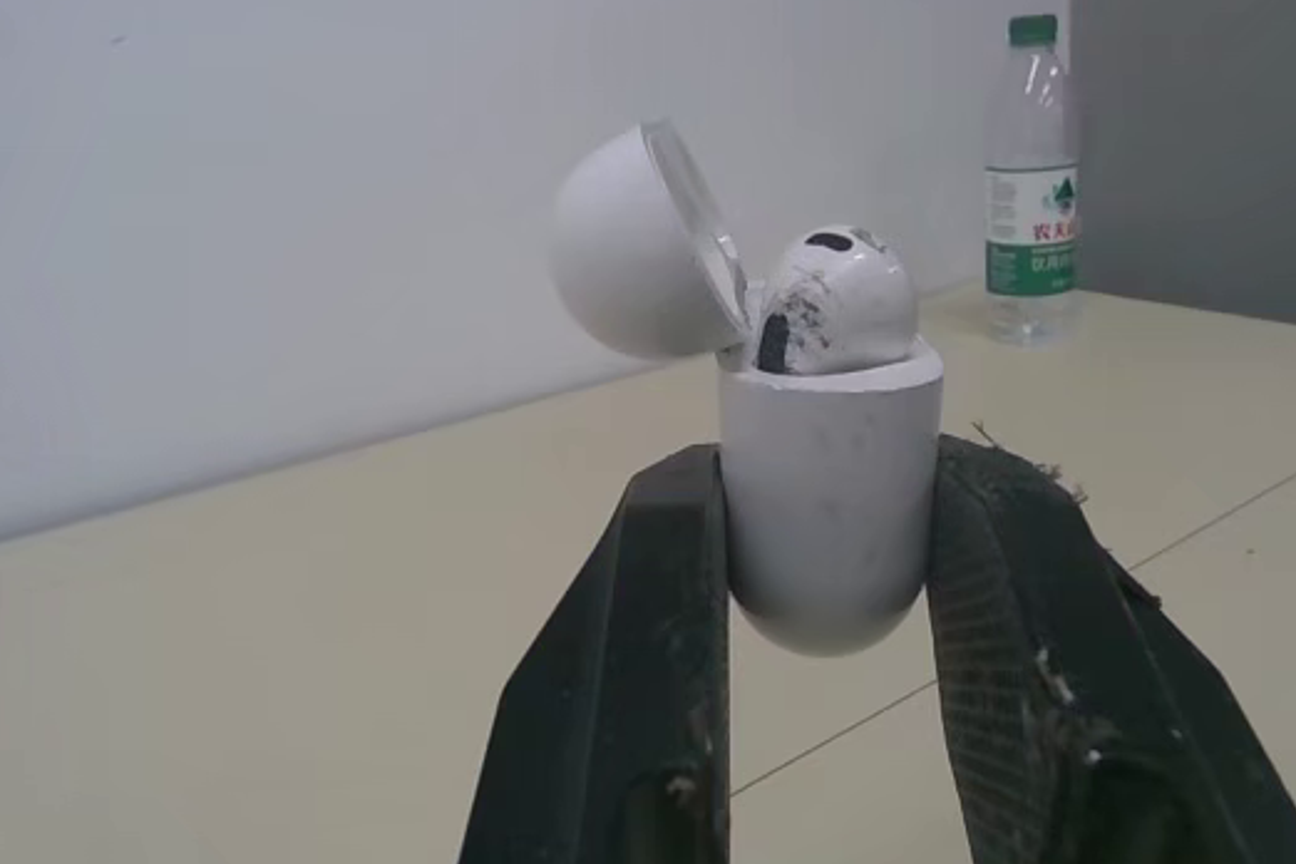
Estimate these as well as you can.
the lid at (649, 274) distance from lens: 8 centimetres
